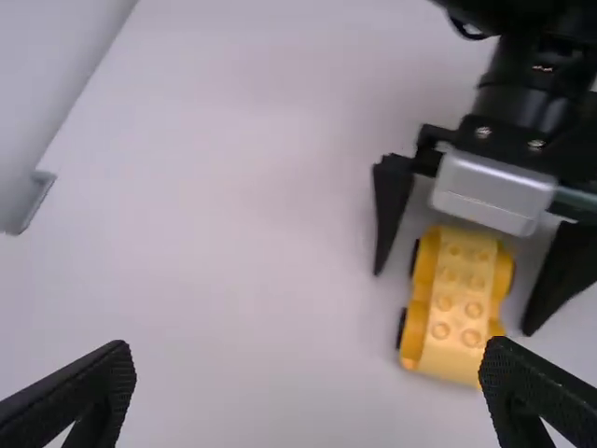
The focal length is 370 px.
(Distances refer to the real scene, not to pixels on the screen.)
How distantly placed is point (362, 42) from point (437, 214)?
0.631 ft

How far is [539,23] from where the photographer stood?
0.175 meters

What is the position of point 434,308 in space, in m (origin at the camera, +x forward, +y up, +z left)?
(0.208, -0.046, -0.073)

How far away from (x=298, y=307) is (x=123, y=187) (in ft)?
0.653

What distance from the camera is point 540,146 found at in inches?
5.65

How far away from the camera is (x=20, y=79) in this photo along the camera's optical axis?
35.1cm

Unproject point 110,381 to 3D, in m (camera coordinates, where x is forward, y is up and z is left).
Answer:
(0.084, -0.036, 0.046)

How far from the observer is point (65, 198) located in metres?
0.337

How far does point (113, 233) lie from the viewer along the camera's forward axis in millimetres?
312

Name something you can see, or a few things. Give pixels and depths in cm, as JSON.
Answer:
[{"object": "car", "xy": [457, 302], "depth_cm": 20.7}]

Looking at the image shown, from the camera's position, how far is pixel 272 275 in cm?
27.4

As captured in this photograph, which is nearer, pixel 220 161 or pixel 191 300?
pixel 191 300

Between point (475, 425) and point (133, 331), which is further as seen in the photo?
point (133, 331)

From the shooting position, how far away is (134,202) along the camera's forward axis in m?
0.322

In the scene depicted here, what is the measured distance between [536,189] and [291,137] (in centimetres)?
21.5

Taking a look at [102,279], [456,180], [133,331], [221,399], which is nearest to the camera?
[456,180]

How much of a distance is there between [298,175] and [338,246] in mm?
73

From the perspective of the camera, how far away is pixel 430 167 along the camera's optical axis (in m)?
0.210
